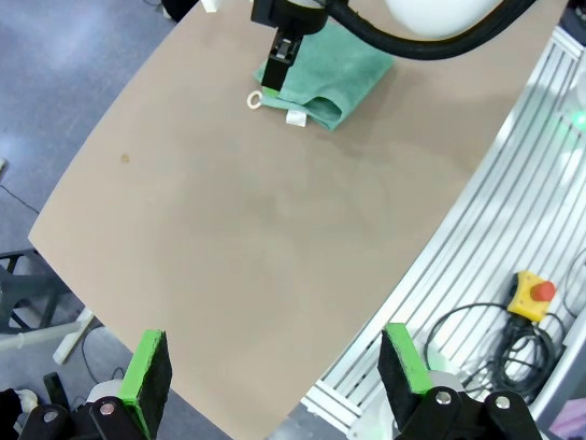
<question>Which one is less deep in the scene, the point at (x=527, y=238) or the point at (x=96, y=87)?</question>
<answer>Pretty sure it's the point at (x=527, y=238).</answer>
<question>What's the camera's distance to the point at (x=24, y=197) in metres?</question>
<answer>1.67 meters or so.</answer>
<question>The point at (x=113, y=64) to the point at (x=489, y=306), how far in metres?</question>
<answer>It comes to 1.86 meters.</answer>
